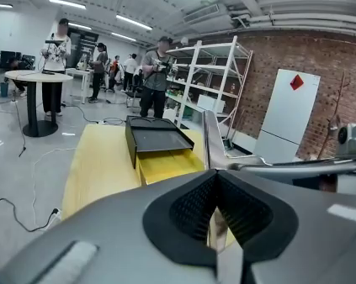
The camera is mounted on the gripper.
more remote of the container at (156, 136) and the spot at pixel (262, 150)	spot at pixel (262, 150)
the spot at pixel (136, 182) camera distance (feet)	2.6
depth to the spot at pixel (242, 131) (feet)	15.6
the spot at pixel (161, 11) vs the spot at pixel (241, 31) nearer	spot at pixel (241, 31)
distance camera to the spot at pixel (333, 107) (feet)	6.1
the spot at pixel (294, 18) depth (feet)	5.7
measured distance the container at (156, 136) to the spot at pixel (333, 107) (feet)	15.7
